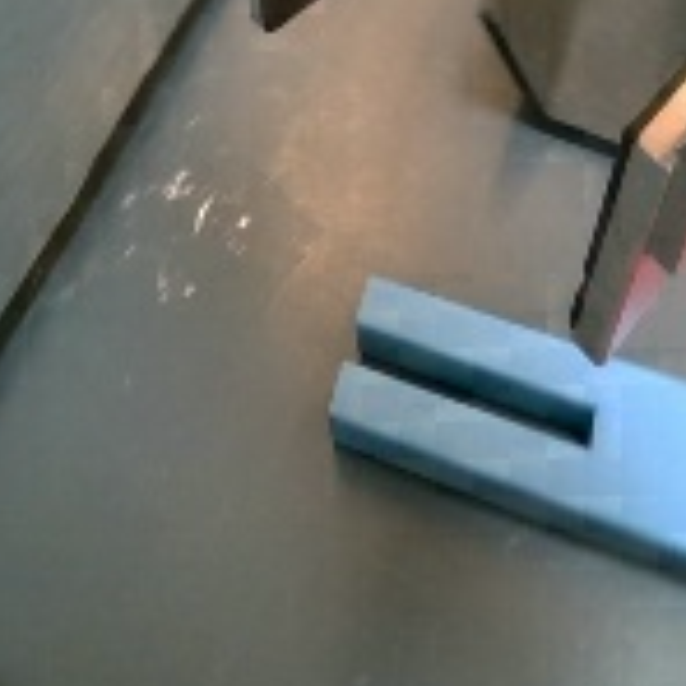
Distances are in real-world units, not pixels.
The Euclidean distance from point [410, 146] to point [387, 201] measures 22mm.
The estimated depth of point [206, 104] from the camera is 287mm.
The depth of point [48, 628] is 215mm.
Point [6, 396] is at a depth of 245mm.
For point [387, 201] versus point [674, 553], closer to the camera is point [674, 553].
